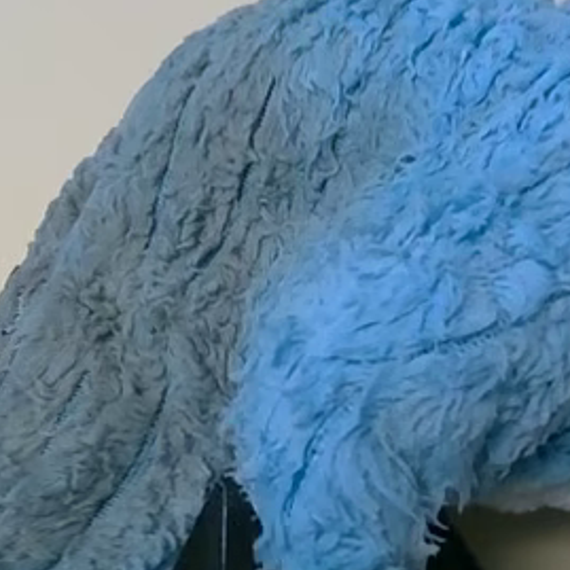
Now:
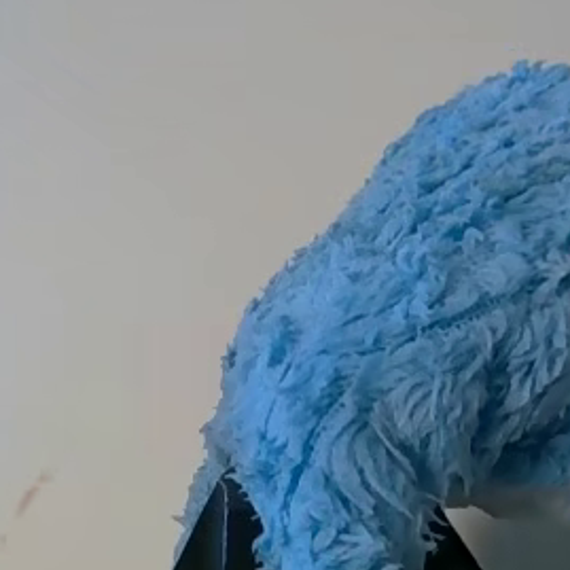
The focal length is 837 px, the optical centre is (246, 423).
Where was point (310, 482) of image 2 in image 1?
moved
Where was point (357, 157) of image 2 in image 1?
out of view
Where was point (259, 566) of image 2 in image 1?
on the gripper
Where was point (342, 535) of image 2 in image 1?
moved
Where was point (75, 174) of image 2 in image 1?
out of view
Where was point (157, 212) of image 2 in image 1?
out of view
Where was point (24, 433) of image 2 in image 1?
out of view
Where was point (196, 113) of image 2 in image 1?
out of view
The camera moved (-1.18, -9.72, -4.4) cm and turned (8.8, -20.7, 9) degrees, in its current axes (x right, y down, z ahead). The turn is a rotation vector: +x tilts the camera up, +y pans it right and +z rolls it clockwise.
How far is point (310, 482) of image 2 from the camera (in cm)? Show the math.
In image 1: it moved, so can't triangulate
Estimated depth ≈ 8.4 cm
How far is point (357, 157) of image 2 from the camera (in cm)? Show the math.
In image 1: out of view, so can't triangulate
Estimated depth ≈ 31.1 cm
